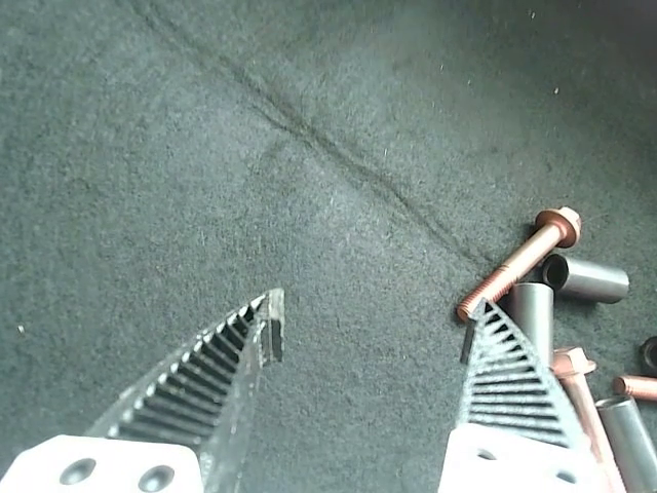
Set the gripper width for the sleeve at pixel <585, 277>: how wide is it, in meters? 0.016
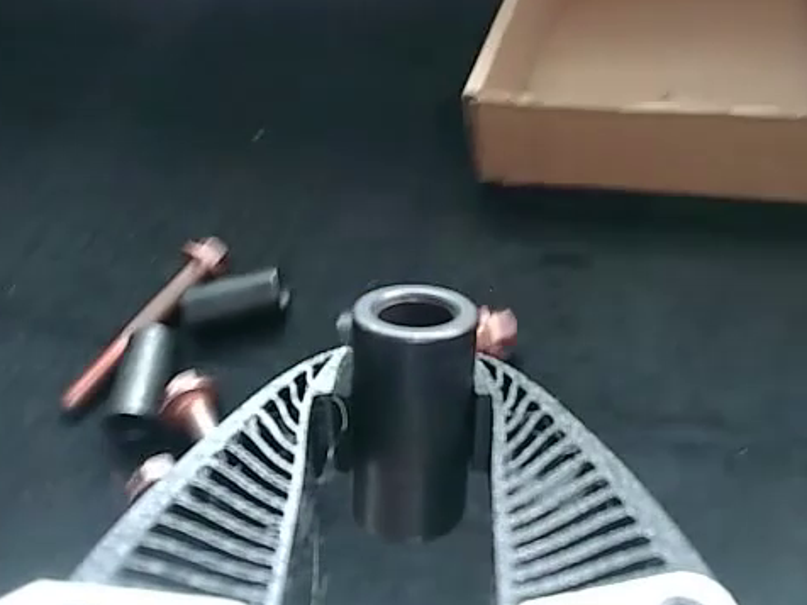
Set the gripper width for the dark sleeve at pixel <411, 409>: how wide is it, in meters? 0.020
